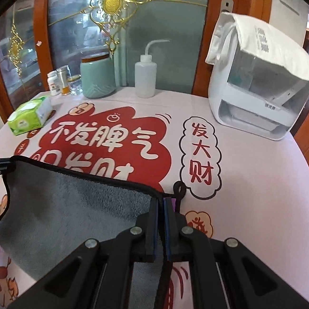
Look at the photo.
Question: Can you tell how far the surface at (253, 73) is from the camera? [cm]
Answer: Depth: 24 centimeters.

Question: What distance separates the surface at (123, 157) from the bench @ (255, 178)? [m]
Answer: Best guess: 0.26 meters.

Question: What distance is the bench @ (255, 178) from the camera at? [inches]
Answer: Somewhere near 9 inches.

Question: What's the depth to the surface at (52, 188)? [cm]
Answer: The camera is 20 centimeters from the surface at (52, 188).

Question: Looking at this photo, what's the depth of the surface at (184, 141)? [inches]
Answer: Roughly 12 inches.

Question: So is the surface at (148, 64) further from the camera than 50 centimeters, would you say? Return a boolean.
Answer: false

